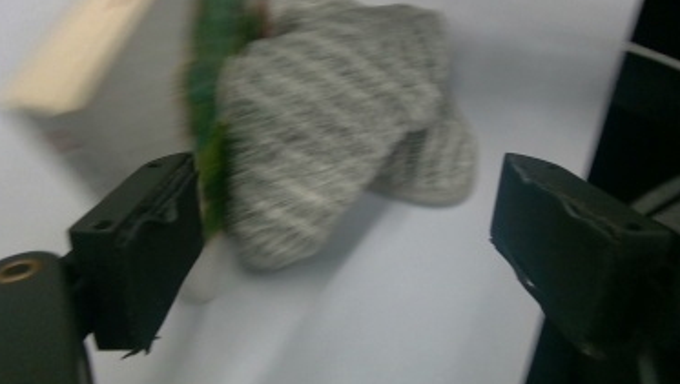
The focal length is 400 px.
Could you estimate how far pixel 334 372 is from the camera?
179 mm

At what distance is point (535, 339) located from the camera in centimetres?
20.1

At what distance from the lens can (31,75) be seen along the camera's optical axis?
8.8 cm

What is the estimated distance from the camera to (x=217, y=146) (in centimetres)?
17.0

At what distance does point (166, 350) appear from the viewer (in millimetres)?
173

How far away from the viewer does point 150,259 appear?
75 mm

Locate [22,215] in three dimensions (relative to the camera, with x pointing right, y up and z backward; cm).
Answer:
(-16.0, -1.2, -19.1)

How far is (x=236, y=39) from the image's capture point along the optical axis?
0.176m

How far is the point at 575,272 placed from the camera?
0.257 ft

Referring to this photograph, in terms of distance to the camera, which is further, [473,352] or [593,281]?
[473,352]

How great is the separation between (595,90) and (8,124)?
0.397m

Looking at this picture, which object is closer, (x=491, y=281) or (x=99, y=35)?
(x=99, y=35)

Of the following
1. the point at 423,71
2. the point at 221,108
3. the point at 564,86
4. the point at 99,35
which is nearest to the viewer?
the point at 99,35

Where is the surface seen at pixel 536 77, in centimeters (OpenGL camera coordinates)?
(15.0, 8.8, -30.4)

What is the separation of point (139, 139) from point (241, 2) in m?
0.106

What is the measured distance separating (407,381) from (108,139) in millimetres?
158

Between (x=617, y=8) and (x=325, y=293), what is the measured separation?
393 mm

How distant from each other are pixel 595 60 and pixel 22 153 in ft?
1.341

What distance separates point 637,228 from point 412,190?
163 millimetres

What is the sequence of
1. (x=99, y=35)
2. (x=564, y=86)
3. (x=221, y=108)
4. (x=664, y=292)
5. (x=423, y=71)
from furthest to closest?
(x=564, y=86), (x=423, y=71), (x=221, y=108), (x=99, y=35), (x=664, y=292)

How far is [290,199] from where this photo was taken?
0.179 m

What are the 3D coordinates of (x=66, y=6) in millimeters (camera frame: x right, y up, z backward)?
(-197, 134, -271)

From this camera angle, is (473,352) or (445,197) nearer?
(473,352)
